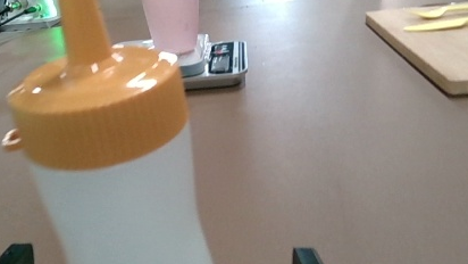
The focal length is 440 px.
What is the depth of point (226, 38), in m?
0.76
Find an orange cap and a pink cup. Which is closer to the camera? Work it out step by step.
Orange cap: at (98, 107), depth ~ 11.2 cm
Pink cup: at (168, 2), depth ~ 53.3 cm
Compare the depths: 11.2 < 53.3
Closer to the camera: orange cap
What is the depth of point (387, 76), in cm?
51.1
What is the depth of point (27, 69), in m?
0.73
